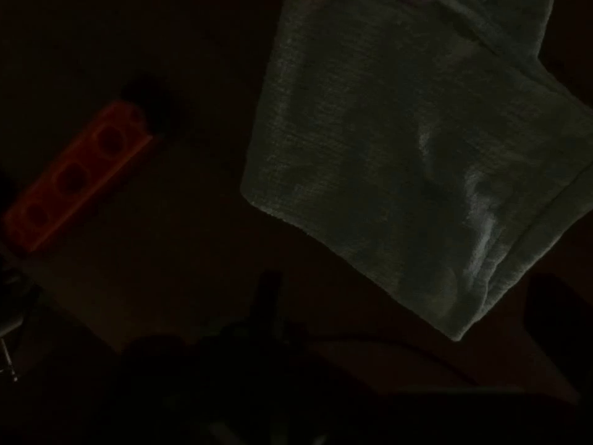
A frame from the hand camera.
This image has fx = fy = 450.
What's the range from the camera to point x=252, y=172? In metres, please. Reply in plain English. Estimated at 0.347 m.
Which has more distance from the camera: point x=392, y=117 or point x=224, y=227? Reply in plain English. It's point x=224, y=227.
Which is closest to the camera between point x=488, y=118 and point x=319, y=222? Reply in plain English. Point x=488, y=118, I think.
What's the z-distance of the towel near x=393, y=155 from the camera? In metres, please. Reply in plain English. Roughly 0.308 m.
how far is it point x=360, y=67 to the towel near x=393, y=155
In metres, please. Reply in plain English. About 0.063 m.
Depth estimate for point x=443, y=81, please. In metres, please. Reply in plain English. Estimated at 0.283 m.
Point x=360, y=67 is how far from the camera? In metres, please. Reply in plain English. The depth is 0.299 m.
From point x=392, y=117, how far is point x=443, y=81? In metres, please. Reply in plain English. Around 0.039 m.
